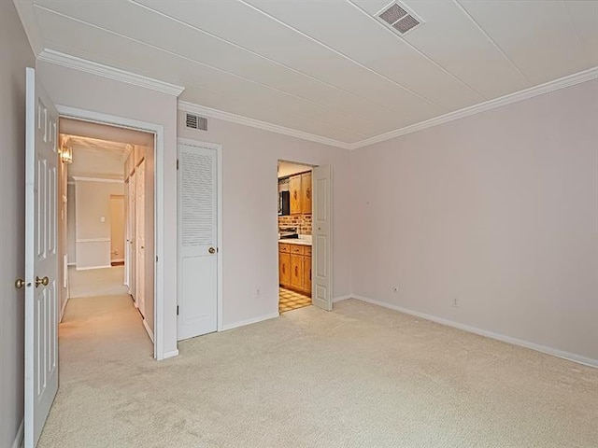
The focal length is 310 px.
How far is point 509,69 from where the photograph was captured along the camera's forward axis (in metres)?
2.75

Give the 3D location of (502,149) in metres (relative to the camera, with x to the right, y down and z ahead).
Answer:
(2.27, -0.83, 3.43)

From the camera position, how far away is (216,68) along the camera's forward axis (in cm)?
269

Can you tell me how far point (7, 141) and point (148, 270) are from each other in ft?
7.77

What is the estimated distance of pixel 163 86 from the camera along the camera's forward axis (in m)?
2.93

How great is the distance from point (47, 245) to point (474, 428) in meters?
3.09

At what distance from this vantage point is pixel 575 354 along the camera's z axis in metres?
2.91

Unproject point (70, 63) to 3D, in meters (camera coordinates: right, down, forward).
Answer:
(-1.86, -1.31, 2.49)

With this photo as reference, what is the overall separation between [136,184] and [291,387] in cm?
402

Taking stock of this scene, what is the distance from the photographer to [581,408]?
7.17 feet

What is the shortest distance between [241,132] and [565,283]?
3.89m

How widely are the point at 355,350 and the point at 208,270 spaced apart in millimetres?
1906

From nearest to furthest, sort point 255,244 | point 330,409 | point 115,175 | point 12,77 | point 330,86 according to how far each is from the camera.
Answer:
point 12,77 → point 330,409 → point 330,86 → point 255,244 → point 115,175

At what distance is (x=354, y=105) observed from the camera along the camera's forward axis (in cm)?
354

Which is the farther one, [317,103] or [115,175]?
[115,175]

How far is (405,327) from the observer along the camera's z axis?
3863mm

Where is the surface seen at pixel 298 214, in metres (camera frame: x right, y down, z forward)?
(-0.01, -0.20, 6.28)

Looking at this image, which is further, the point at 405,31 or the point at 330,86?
the point at 330,86

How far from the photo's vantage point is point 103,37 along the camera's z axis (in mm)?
2242

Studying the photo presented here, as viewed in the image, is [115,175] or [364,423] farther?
[115,175]

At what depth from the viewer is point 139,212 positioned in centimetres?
472

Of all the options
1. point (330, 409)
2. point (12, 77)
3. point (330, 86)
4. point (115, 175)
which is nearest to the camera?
point (12, 77)

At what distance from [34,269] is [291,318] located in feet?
9.97
